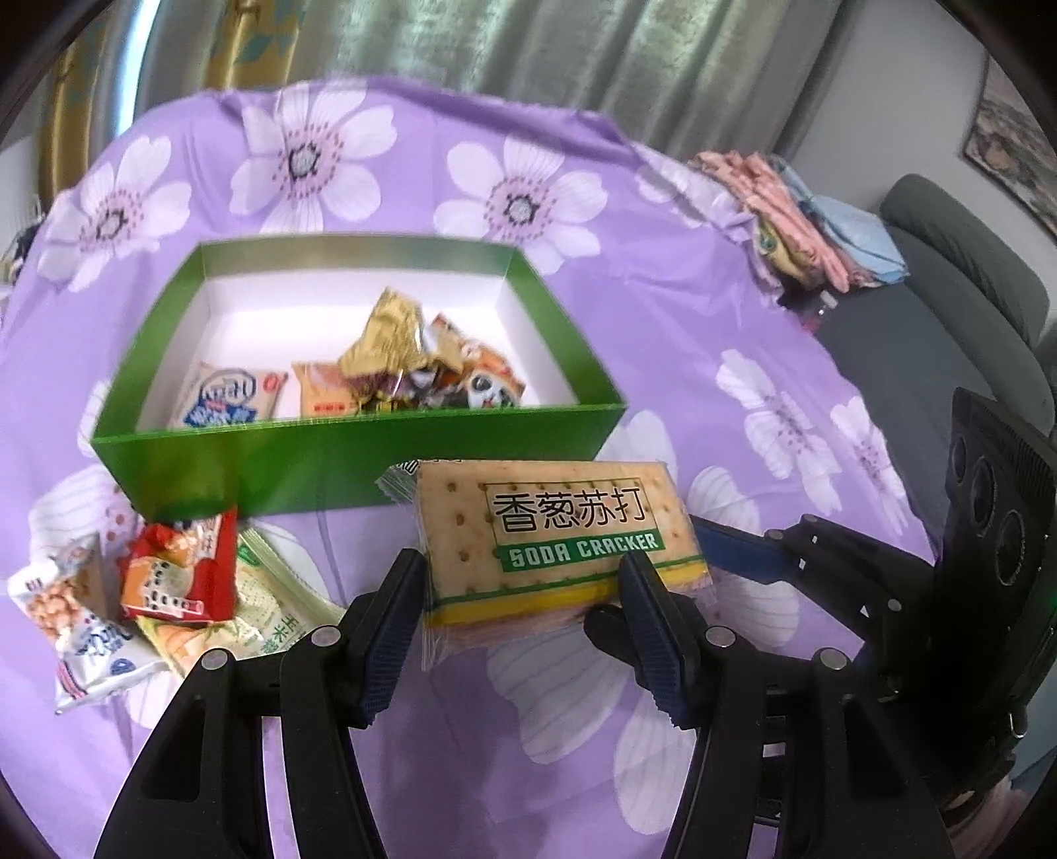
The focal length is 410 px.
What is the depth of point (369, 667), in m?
0.067
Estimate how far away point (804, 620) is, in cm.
22.0
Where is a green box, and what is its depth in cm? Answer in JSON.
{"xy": [255, 302], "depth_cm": 24.6}
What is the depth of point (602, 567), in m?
0.112
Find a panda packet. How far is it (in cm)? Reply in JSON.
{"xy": [203, 547], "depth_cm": 12.8}
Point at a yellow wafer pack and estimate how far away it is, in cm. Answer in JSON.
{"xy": [526, 544], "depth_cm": 10.8}
